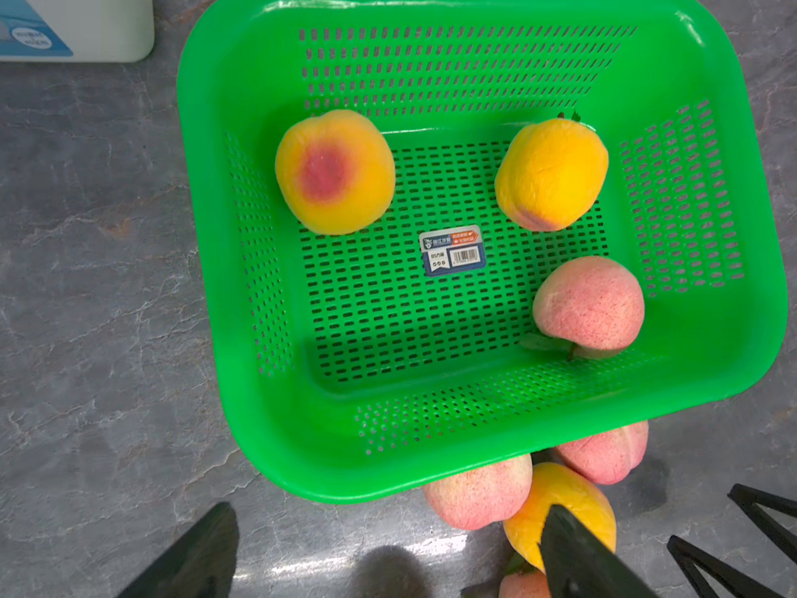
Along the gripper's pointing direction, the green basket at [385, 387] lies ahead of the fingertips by 16.8 centimeters.
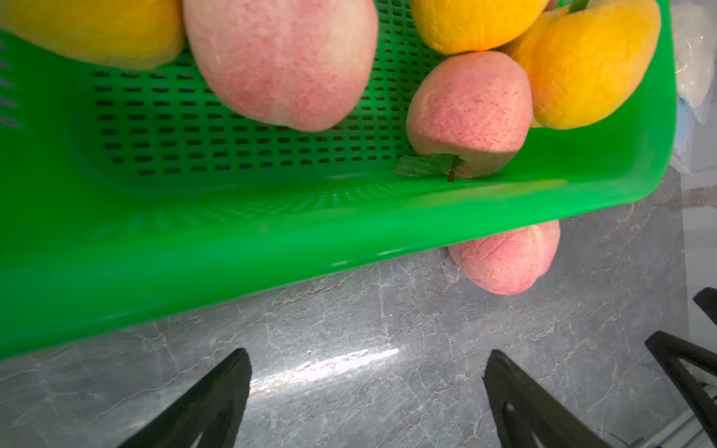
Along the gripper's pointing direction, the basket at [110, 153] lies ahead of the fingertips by 6.0 centimeters.
